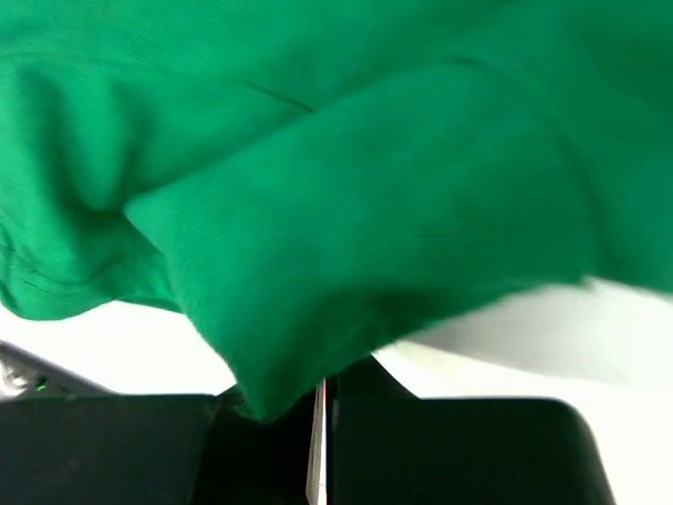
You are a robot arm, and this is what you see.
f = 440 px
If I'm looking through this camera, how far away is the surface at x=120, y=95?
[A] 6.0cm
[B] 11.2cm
B

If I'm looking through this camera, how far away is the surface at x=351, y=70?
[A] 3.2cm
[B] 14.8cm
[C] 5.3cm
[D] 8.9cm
D

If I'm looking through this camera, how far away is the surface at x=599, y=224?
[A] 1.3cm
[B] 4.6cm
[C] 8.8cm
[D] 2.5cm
C

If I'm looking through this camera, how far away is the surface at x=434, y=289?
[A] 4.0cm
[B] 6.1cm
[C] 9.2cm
C

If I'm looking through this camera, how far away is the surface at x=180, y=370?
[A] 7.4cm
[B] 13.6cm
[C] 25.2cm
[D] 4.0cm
C

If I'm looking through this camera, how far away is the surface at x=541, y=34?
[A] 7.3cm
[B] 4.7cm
A

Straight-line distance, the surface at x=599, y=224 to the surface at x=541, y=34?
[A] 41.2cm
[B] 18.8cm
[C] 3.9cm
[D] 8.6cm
C

